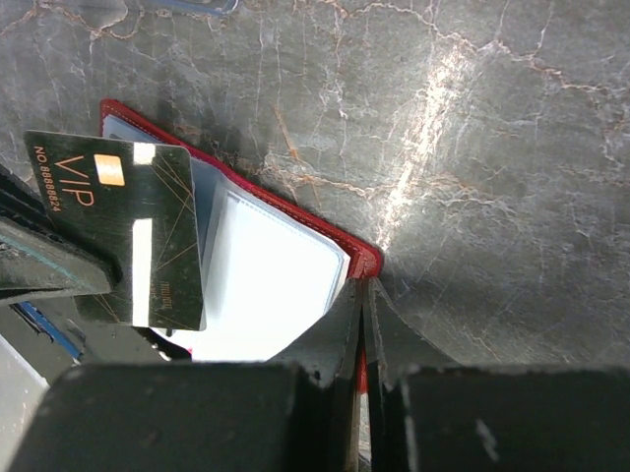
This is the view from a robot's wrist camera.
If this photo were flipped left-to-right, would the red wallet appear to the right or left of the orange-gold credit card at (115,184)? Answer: Left
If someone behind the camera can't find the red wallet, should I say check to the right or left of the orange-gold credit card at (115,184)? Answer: Right
